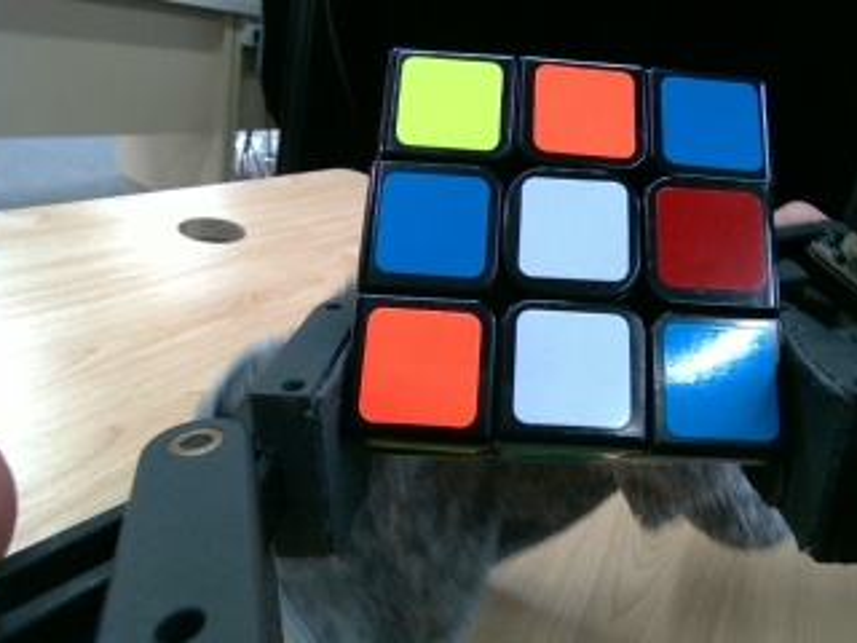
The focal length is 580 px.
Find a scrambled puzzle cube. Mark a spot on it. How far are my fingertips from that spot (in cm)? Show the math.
Where the fingertips would meet: pixel (539, 360), depth: about 11.4 cm
Scrambled puzzle cube: pixel (566, 333), depth: about 8.4 cm
Ahead = object depth - fingertip depth = 8.4 - 11.4 = -3.0 cm
Right of the fingertips: about 0.1 cm
Down from the fingertips: about -0.6 cm
Distance = sqrt(ahead^2 + right^2 + down^2) = sqrt((-3.0)^2 + 0.1^2 + (-0.6)^2) = 3.1 cm
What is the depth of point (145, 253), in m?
0.403
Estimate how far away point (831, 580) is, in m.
0.295
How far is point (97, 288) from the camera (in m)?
0.353
